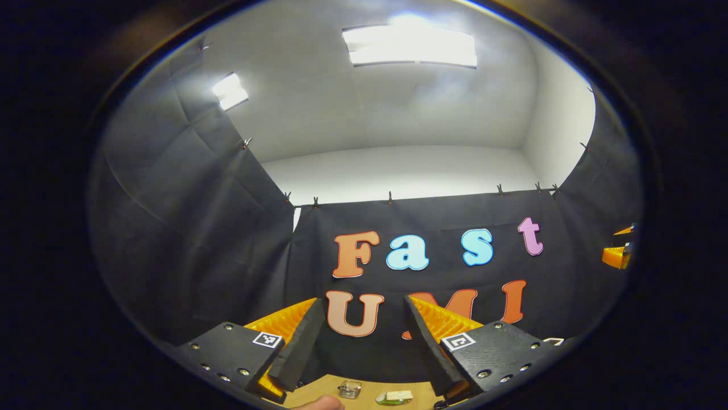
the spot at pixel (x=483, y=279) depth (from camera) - 0.738m
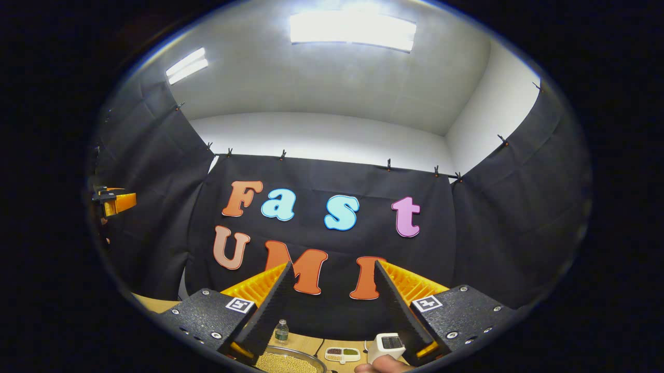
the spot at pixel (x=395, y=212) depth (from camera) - 0.864m
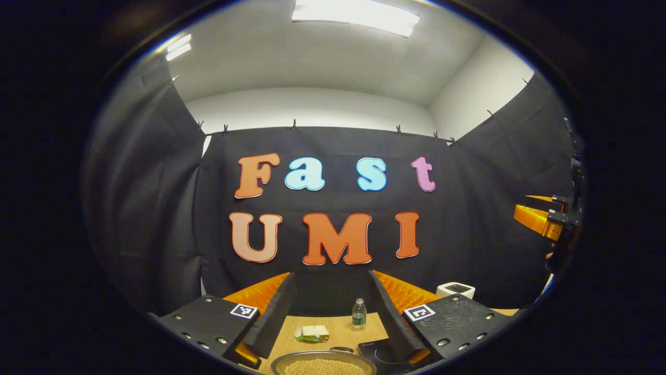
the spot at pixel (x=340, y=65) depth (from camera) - 1.562m
